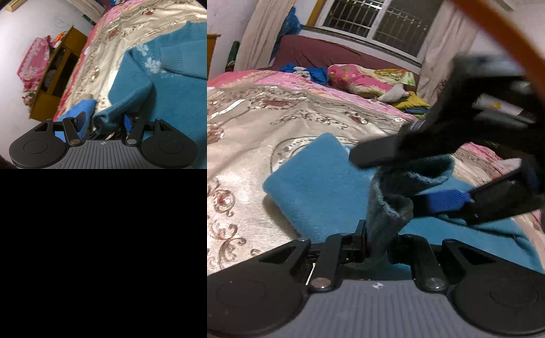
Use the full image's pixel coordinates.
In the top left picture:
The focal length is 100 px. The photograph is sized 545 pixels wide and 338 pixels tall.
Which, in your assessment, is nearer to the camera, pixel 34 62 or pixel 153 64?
pixel 153 64

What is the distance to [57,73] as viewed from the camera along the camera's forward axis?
3.468 ft

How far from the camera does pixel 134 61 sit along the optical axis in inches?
9.93

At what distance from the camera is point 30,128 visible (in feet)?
3.851

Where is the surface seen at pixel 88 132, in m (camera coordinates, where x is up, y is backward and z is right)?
(-0.152, -0.326, -0.055)

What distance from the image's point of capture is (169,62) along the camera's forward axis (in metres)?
0.198

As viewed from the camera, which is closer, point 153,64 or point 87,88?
point 153,64

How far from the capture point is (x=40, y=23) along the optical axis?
3.896 ft

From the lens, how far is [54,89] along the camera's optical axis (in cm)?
107.7

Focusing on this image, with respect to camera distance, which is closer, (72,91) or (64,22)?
(72,91)

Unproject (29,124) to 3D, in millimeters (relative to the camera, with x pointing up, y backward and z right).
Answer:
(-549, -1172, -1196)

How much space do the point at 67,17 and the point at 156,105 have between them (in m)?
2.249

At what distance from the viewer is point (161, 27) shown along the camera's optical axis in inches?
10.46

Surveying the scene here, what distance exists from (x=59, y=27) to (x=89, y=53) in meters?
1.460

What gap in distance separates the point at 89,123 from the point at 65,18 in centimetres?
213.6

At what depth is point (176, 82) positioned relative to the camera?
0.172m

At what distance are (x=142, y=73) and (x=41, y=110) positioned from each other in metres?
1.162
